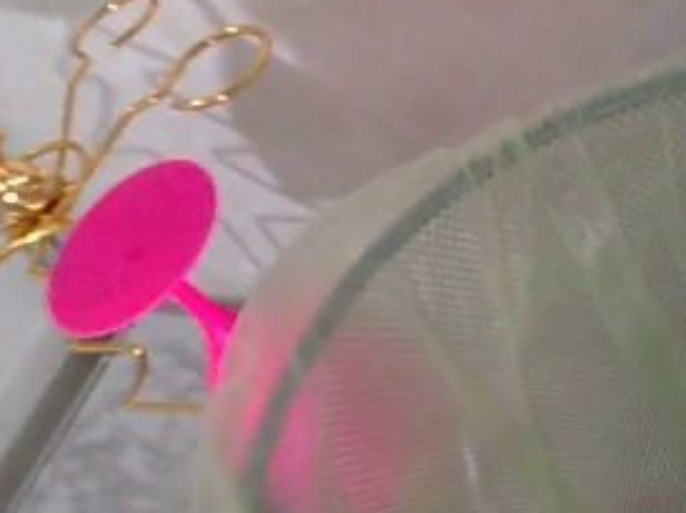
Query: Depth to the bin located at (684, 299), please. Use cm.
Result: 36.4 centimeters
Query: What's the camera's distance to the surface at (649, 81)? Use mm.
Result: 310 millimeters
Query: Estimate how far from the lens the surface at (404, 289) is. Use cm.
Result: 32.9 centimeters
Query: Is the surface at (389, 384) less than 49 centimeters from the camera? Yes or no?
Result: yes
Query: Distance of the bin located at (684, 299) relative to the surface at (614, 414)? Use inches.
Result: 2.4 inches
